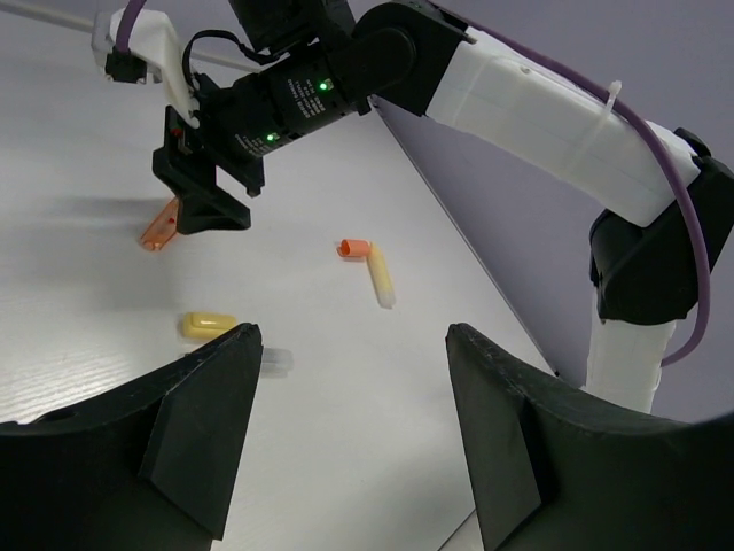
| the spot at (x=192, y=227) distance from viewpoint | 40.2 cm. |
| the spot at (x=93, y=518) → the spot at (x=192, y=227) length | 36.8 cm. |
| 3D dist the spot at (x=208, y=423) to the spot at (x=147, y=328) | 31.3 cm. |
| Euclidean the spot at (x=273, y=457)–the spot at (x=602, y=449) | 37.4 cm. |
| shallower of the spot at (x=197, y=183) and the spot at (x=208, y=423) | The spot at (x=208, y=423). |
| the spot at (x=602, y=449) depth | 5.1 cm. |
| the spot at (x=147, y=328) z distance from camera | 37.7 cm. |
| lens-to-spot at (x=93, y=518) distance | 6.4 cm. |
